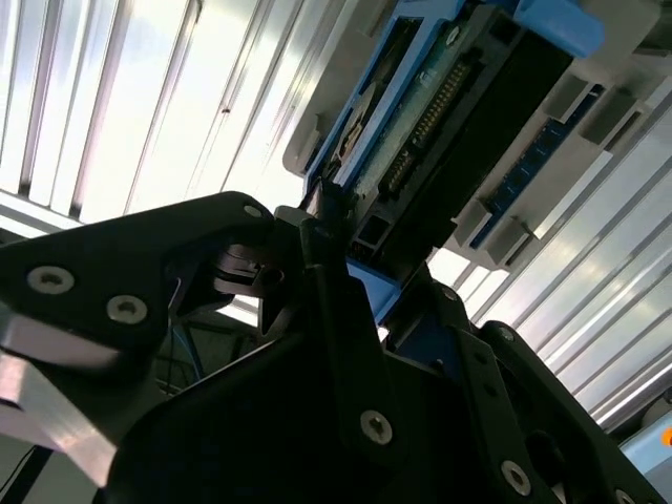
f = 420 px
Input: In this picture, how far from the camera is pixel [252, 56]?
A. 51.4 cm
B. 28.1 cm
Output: B
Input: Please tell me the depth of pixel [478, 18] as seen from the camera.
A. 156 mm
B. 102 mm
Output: B
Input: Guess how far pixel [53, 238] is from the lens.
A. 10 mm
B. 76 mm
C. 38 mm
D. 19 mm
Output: B
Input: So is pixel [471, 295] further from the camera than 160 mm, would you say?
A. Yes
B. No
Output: A
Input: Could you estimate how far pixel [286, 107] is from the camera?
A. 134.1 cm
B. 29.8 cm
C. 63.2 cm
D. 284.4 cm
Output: B
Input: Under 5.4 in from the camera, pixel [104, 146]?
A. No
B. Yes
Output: A
